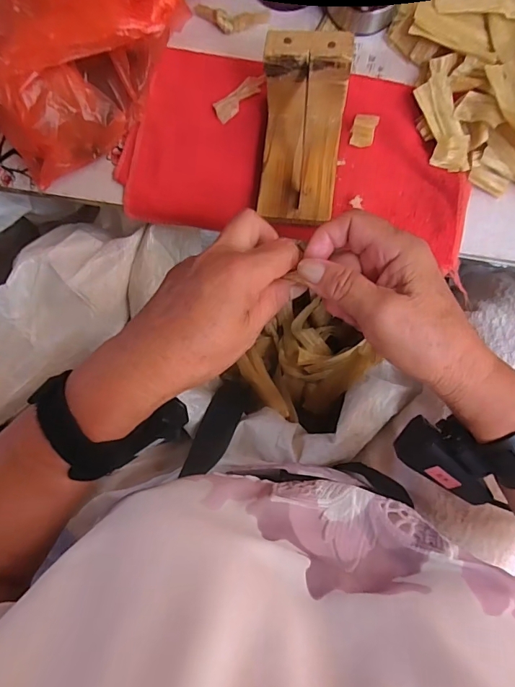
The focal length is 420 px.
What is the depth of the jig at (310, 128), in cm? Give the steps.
Edge pixels: (308, 30), (299, 224)
Real size ~ 14.4 cm
Size in pixels = sqrt((308 - 299)**2 + (224 - 30)**2) = 194 px
Distance = focal length * real size / size in pixels = 420 * 14.4 / 194 = 31.2 cm
